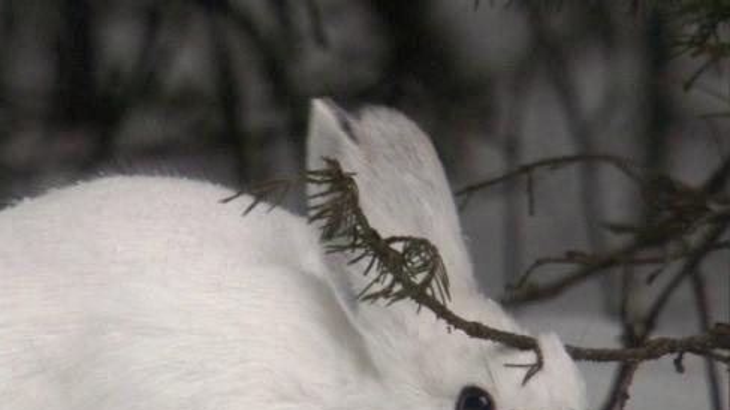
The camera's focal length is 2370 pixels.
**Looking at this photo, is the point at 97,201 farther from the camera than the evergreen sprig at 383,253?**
Yes.

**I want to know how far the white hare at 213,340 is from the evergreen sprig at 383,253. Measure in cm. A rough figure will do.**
Approx. 16 centimetres.

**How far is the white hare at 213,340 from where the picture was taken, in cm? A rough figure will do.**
Approx. 117 centimetres.

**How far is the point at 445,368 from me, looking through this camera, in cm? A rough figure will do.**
Approx. 116 centimetres.

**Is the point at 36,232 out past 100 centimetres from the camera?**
Yes.

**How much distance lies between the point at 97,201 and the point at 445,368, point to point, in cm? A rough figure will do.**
Approx. 22 centimetres.

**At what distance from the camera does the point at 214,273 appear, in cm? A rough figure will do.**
Approx. 120 centimetres.

